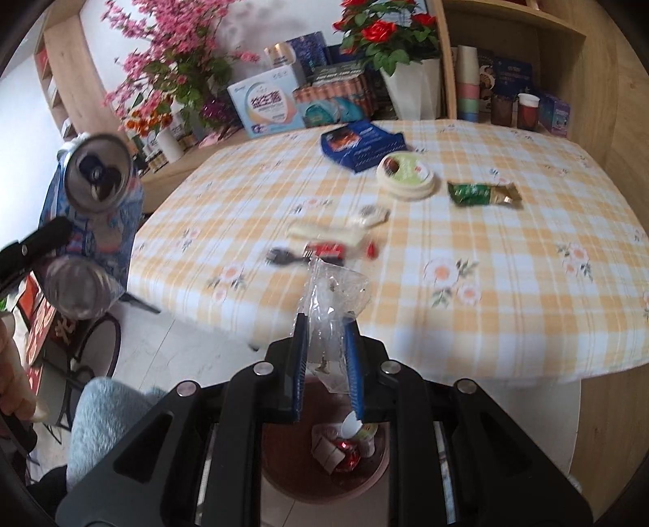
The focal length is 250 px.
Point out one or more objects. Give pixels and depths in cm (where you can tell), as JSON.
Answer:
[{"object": "brown bin", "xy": [324, 482]}, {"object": "blue box", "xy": [360, 146], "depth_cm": 39.5}, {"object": "green packet", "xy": [482, 193], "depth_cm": 28.2}, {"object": "crumpled clear plastic wrapper", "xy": [333, 292]}, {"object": "table", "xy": [506, 251], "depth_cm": 23.9}]

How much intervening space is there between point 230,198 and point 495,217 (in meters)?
0.479

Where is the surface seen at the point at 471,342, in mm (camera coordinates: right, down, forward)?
(135, 76, 193)

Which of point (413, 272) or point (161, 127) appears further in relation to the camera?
point (161, 127)

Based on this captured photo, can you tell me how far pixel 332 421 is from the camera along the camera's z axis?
575 mm

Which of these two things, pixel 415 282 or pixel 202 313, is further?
pixel 202 313

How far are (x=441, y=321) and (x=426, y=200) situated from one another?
0.611 feet

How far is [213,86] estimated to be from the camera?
917mm

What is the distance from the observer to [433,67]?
0.447 m

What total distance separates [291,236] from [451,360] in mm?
256

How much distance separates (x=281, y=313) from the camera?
268 millimetres

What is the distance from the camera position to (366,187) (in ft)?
1.254

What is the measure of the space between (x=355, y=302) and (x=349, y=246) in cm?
16.7

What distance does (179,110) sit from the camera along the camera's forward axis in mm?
1010

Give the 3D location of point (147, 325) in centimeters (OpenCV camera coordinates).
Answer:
(-89.8, 33.1, 100.2)

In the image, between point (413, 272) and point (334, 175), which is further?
point (334, 175)

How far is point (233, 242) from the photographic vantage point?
377mm

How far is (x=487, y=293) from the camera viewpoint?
0.710ft
